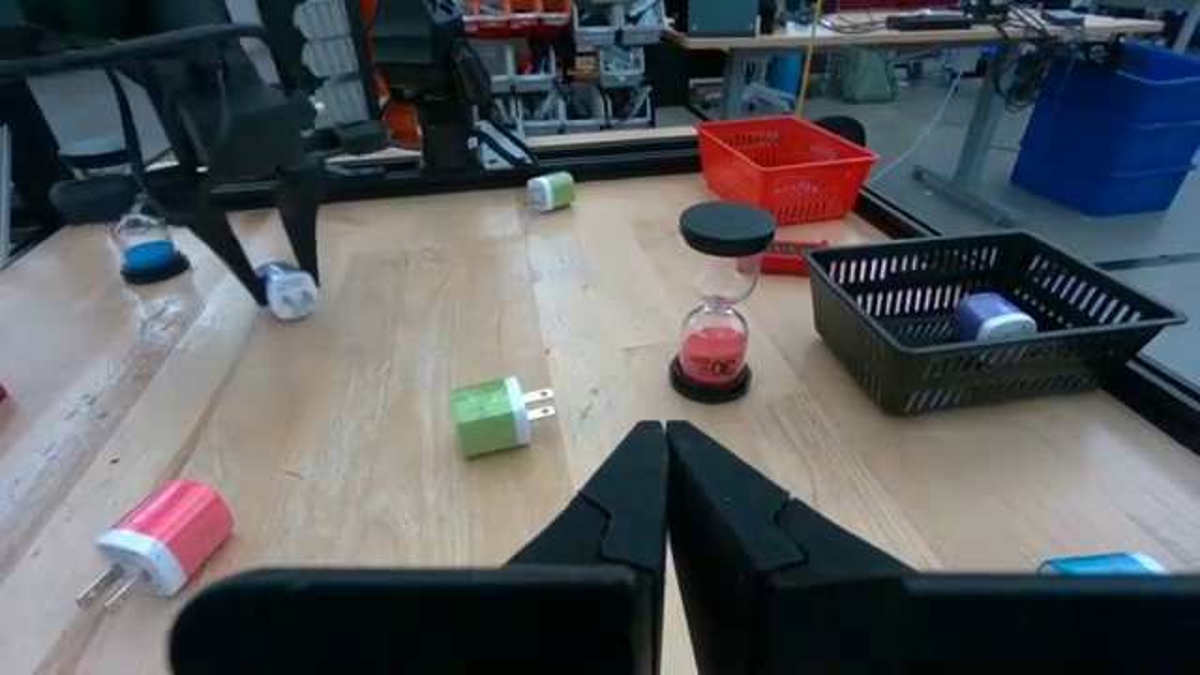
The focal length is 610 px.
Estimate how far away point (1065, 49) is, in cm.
229.9
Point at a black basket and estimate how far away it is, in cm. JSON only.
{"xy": [975, 323], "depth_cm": 34.5}
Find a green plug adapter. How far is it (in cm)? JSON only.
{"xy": [492, 413], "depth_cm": 28.7}
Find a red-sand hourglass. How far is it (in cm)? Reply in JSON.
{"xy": [722, 299], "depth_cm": 31.1}
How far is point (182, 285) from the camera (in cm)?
45.3
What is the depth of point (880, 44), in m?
1.952
